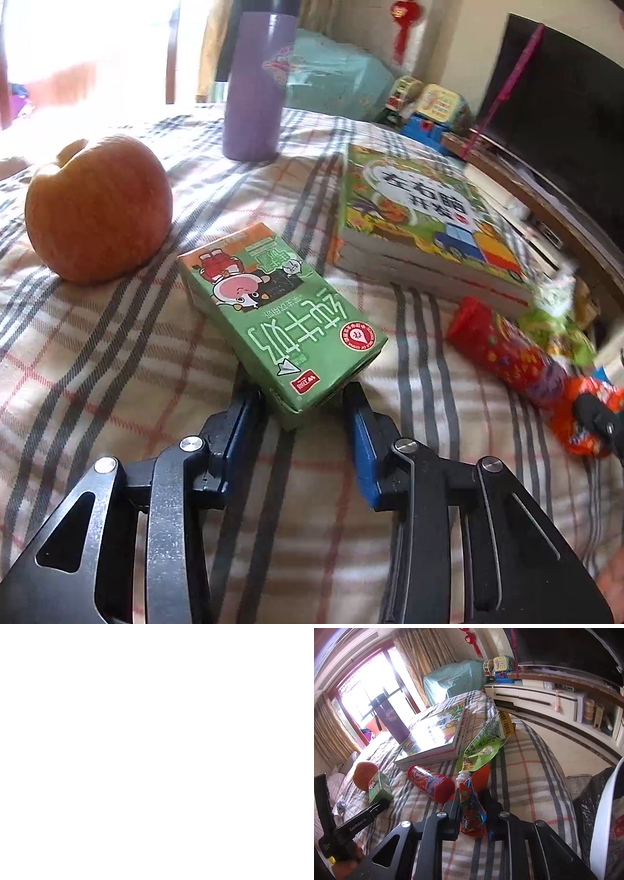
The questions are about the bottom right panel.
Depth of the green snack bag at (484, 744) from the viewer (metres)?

Roughly 0.160 metres.

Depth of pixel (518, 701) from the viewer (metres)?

Roughly 1.045 metres.

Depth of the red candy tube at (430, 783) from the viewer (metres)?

Roughly 0.142 metres.

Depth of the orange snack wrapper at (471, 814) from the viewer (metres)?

Roughly 0.099 metres.

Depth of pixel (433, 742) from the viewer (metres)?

Roughly 0.211 metres.

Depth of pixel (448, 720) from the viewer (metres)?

Roughly 0.261 metres.

